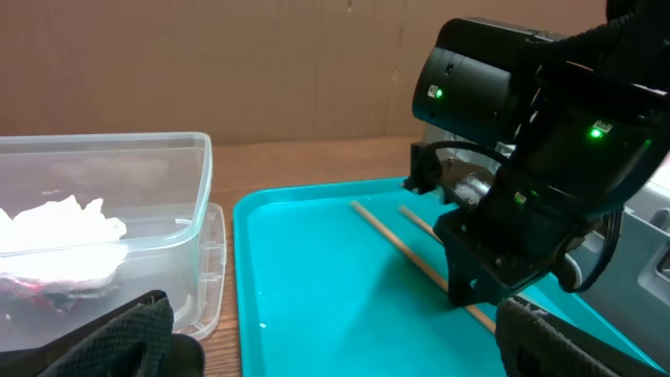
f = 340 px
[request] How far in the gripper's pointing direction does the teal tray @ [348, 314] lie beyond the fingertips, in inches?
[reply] 6
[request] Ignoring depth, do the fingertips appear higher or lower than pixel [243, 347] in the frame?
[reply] Higher.
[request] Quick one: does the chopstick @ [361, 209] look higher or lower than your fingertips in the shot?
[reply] Higher.
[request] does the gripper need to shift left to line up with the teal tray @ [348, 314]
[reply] No.
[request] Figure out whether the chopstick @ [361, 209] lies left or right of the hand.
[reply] right
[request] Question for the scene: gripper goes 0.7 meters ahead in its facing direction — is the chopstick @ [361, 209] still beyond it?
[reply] No.
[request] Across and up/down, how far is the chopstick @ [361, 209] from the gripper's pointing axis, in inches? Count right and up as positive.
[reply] (1, -6)
